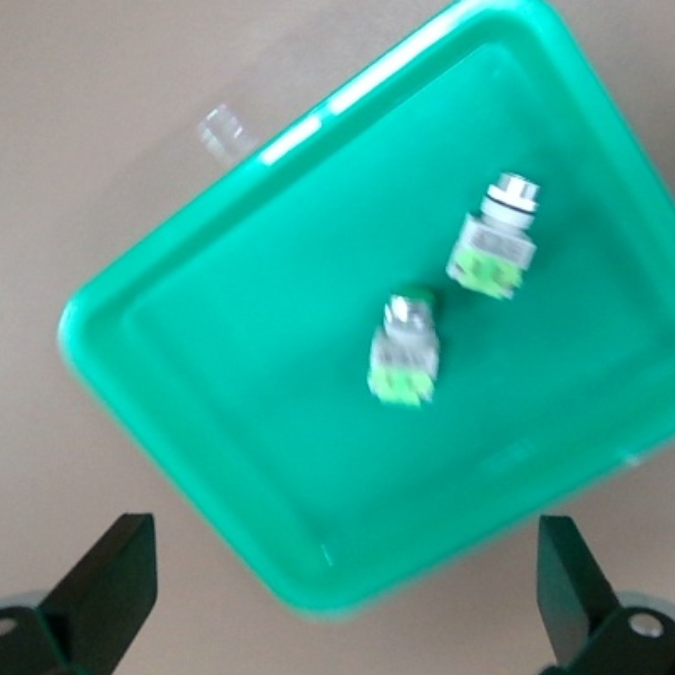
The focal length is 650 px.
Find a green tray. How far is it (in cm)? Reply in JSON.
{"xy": [223, 335], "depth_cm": 40.6}
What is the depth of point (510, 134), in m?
0.35
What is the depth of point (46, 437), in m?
0.45
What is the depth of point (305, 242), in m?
0.38
